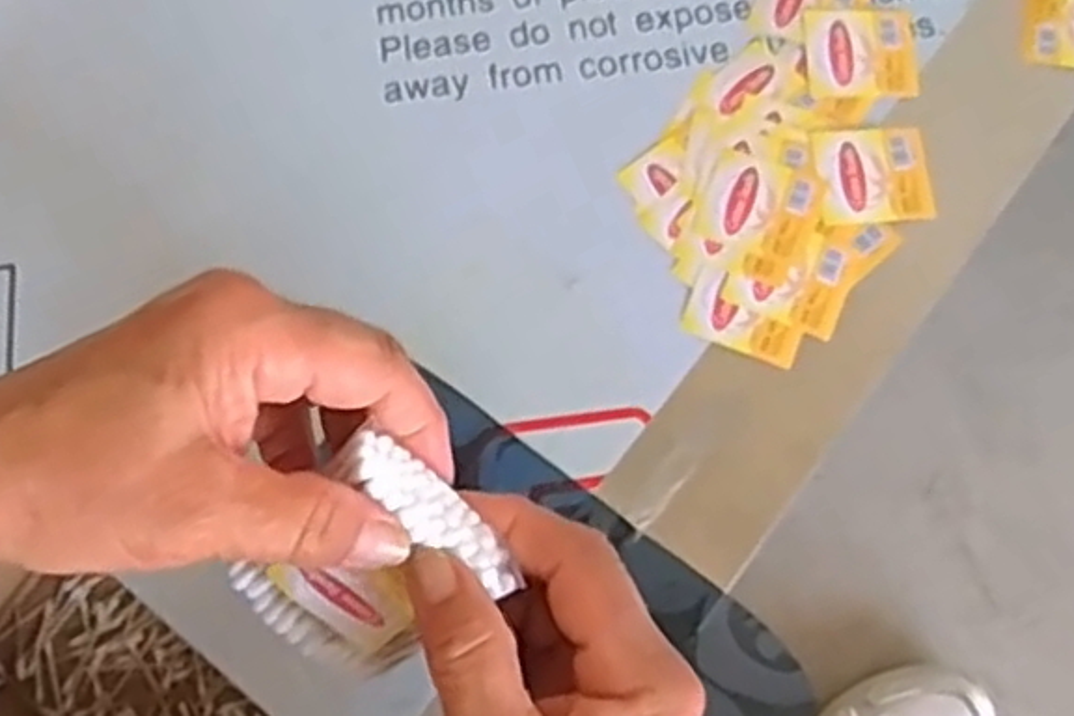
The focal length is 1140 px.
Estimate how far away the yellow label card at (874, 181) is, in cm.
43.9
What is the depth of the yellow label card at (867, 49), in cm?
45.8
